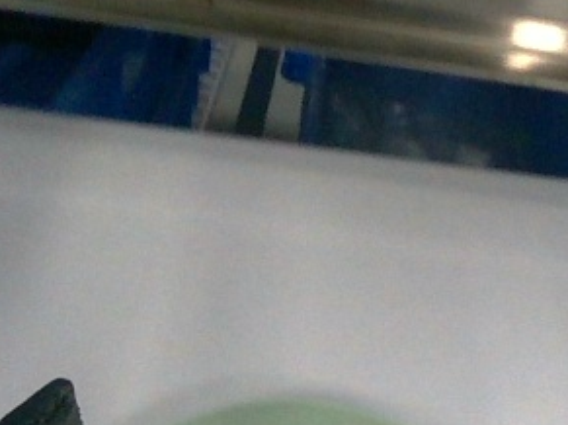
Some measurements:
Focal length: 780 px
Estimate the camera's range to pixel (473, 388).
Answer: 339 mm
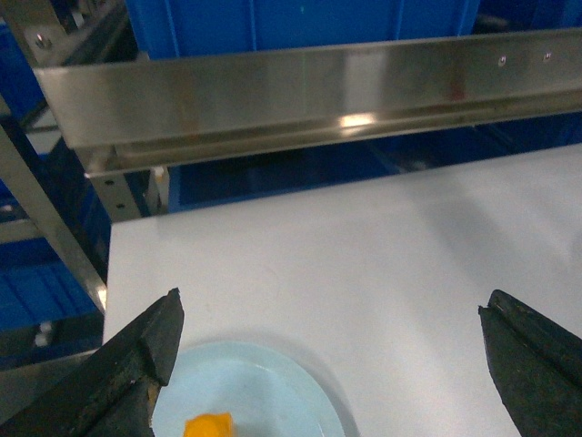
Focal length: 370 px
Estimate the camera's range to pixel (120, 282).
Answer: 370 mm
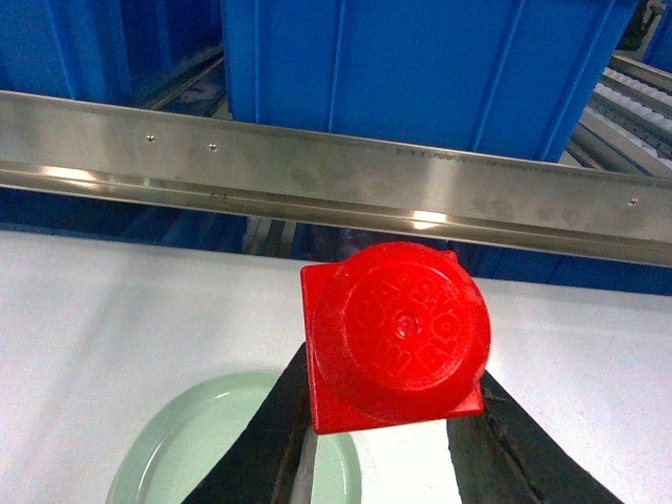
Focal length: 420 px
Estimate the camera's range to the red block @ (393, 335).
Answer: 66 mm
